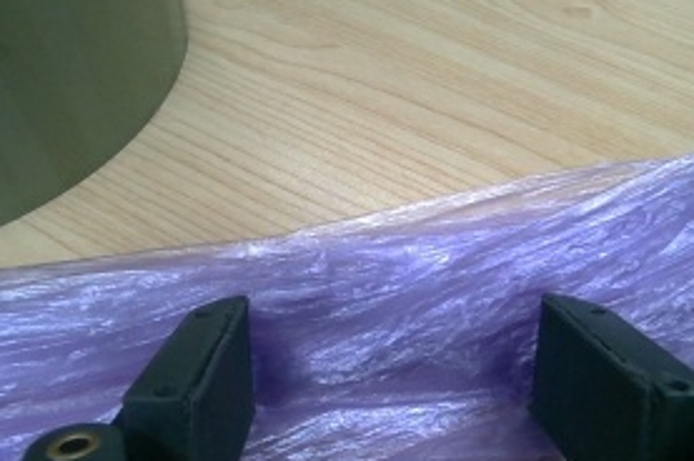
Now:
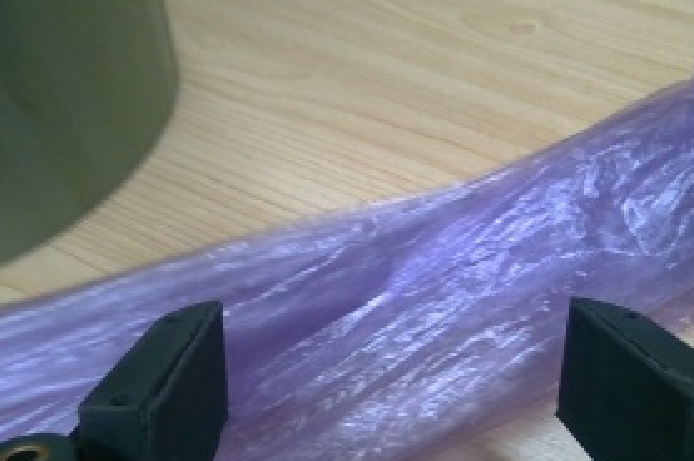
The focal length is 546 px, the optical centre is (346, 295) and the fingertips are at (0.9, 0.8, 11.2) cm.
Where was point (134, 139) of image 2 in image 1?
[131, 104]
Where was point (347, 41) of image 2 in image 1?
[380, 11]
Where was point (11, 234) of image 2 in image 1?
out of view
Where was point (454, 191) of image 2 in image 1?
[496, 193]
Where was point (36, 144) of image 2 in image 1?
[9, 98]
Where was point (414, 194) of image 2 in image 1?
[453, 192]
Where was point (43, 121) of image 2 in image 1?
[20, 70]
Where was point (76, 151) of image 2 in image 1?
[59, 112]
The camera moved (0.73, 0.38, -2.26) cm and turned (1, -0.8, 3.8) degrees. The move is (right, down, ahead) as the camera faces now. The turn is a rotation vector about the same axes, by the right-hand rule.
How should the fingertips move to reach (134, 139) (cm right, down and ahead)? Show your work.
Same point in image 1: (131, 104)
Lens distortion: small
With the camera's turn undone = (131, 104) rotated by (-1, 0.8, -3.8) degrees = (129, 130)
Parallax in y = 130 - 139 = -9 px, too small to triangulate
Depth ≈ 16.3 cm
Right of the camera = (x - centre x) · depth / focal length = (134 - 346) · 16.3 / 546 = -6.3 cm
Down from the camera = (y - centre y) · depth / focal length = (139 - 295) · 16.3 / 546 = -4.7 cm
Offset = (right, down, depth) - fingertips = (-6.3, -4.7, 16.3) - (0.9, 0.8, 11.2) = (-7.2, -5.5, 5.1) cm
Between the fingers? no
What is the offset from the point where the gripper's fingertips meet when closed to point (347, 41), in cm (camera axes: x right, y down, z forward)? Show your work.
Same point in image 1: (380, 11)
Lens distortion: small
With the camera's turn undone = (380, 11) rotated by (-1, 0.8, -3.8) degrees = (369, 21)
Parallax in x = 369 - 347 = 22 px
Pixels from centre = 369 - 346 = 23 px
Depth = (focal length · move right - pixels from centre · move ahead) / parallax = (546 · 0.73 - 23 · (-2.26)) / 22 = (398.58 - (-51.98)) / 22 = 450.56 / 22 = 20.5 cm
Right of the camera = (x - centre x) · depth / focal length = (347 - 346) · 20.5 / 546 = 0.0 cm
Down from the camera = (y - centre y) · depth / focal length = (41 - 295) · 20.5 / 546 = -9.5 cm
Offset = (right, down, depth) - fingertips = (0.0, -9.5, 20.5) - (0.9, 0.8, 11.2) = (-0.9, -10.3, 9.3) cm
Between the fingers? no
